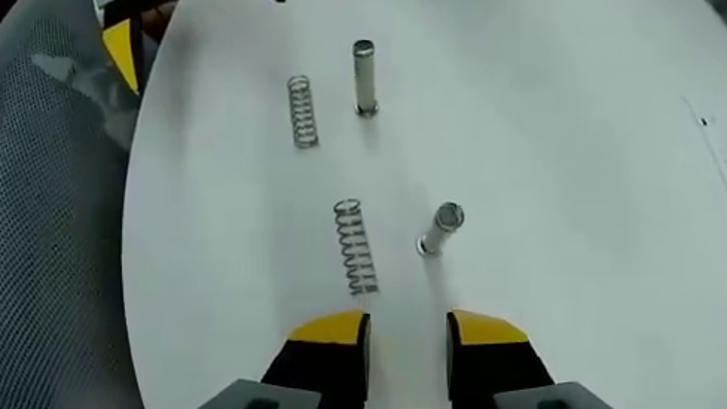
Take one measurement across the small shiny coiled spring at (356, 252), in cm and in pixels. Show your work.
Physical span ≈ 5.4 cm
Edges: (344, 199), (365, 292)
Span in pixels = √((365 - 344)² + (292 - 199)²) = 95 px
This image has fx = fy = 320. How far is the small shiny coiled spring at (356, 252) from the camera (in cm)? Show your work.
Depth = focal length · physical span / span in pixels = 320 · 5.4 / 95 = 18.2 cm
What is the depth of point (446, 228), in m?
0.121
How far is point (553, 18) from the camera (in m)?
0.273
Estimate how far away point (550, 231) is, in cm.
17.9
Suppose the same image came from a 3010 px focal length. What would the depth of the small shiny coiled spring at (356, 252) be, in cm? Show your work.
Depth = focal length · physical span / span in pixels = 3010 · 5.4 / 95 = 171.1 cm
